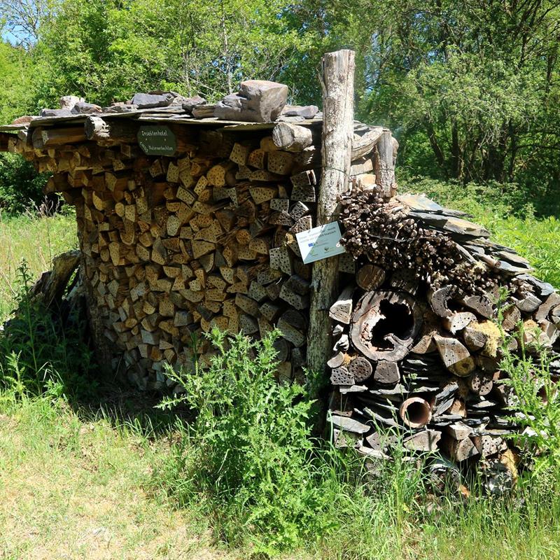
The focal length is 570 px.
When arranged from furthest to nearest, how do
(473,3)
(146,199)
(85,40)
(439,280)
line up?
(85,40) → (473,3) → (146,199) → (439,280)

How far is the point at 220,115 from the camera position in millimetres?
3680

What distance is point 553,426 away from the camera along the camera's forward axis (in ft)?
9.21

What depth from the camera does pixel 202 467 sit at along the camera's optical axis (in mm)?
3703

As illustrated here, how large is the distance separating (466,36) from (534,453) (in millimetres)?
11694

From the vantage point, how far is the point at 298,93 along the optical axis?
16922 millimetres

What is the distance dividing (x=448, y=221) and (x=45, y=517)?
9.97ft

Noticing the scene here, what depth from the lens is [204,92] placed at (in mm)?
13211

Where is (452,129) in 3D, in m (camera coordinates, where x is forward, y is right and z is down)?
(13.29, 4.02, -3.50)

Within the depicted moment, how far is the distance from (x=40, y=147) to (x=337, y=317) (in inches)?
112

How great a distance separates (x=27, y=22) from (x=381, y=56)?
17.0 meters

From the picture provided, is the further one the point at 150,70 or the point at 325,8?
the point at 325,8

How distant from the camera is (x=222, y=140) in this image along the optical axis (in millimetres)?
3943

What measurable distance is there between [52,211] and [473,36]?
11.1 m

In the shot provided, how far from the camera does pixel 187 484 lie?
11.9ft

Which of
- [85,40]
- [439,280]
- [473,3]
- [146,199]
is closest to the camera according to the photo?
[439,280]

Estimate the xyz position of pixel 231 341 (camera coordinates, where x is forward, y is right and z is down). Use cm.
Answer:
(354, -30, 38)

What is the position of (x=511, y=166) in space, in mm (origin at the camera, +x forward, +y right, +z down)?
(12938, 5243, -2578)

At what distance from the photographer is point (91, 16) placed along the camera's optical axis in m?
15.8

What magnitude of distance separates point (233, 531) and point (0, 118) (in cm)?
1666

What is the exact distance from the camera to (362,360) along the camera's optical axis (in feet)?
10.8

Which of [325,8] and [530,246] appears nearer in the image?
[530,246]

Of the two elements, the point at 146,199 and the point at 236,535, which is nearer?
the point at 236,535
